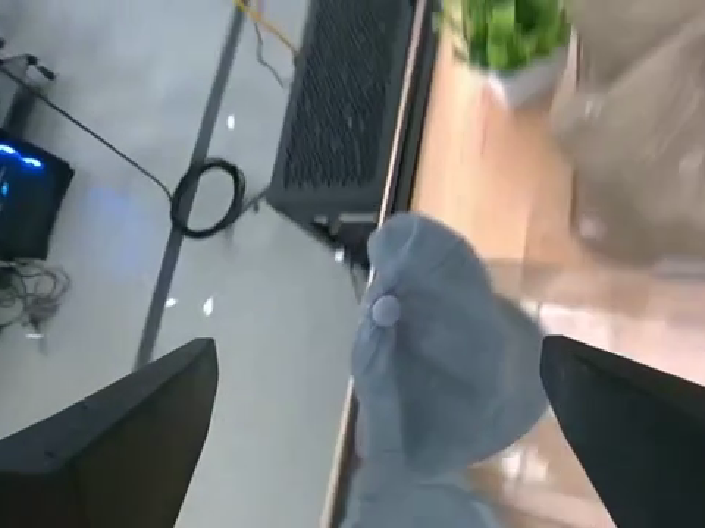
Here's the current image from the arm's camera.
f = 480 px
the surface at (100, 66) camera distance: 2.28 m
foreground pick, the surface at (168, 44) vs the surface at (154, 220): The surface at (154, 220)
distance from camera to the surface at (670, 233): 0.29 m
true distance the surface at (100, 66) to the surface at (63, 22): 0.56 m
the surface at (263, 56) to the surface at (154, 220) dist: 0.78 m
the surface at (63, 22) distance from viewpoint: 2.53 m
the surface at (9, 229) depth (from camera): 1.88 m
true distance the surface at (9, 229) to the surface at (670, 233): 2.27 m
